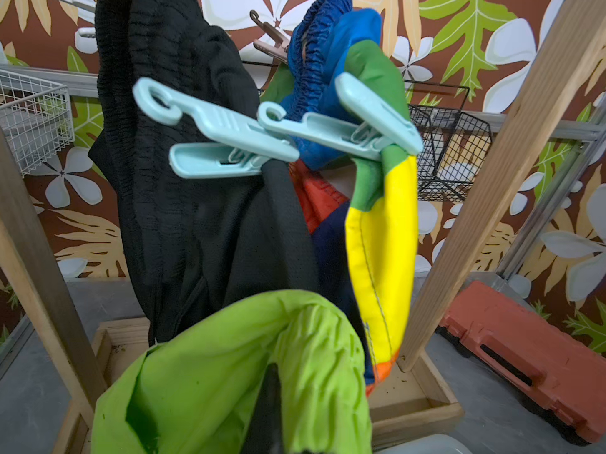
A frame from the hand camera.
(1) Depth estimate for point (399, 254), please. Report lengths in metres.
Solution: Close to 0.132 metres.
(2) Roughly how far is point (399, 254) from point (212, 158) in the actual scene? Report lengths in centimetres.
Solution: I'd say 9.9 centimetres.
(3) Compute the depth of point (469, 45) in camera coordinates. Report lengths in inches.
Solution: I'd say 20.7 inches.
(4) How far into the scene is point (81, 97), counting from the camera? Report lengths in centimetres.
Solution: Point (81, 97) sits about 44.2 centimetres away.
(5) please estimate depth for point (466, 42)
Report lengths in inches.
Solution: The depth is 20.5 inches.
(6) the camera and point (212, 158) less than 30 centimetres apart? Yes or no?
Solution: yes
